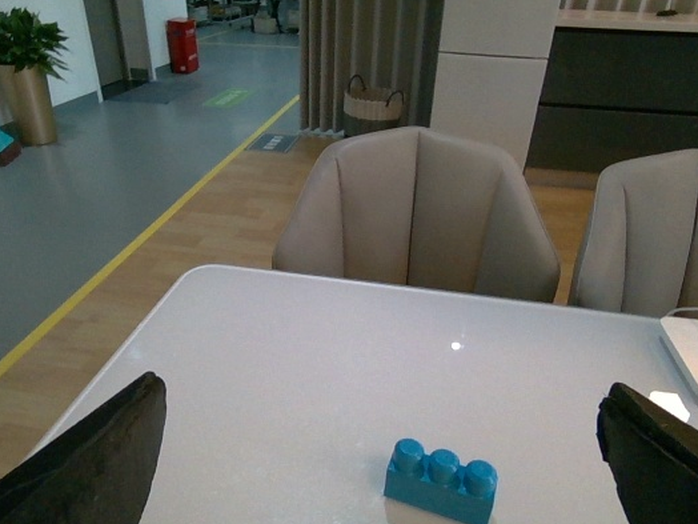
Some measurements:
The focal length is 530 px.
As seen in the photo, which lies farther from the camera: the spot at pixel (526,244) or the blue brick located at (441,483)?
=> spot at pixel (526,244)
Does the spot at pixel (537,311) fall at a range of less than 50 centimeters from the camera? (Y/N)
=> N.
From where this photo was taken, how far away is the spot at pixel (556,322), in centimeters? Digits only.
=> 77.2
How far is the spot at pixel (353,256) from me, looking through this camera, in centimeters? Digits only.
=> 89.1
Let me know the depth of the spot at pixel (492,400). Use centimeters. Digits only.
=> 61.0
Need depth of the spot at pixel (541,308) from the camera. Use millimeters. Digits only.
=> 804
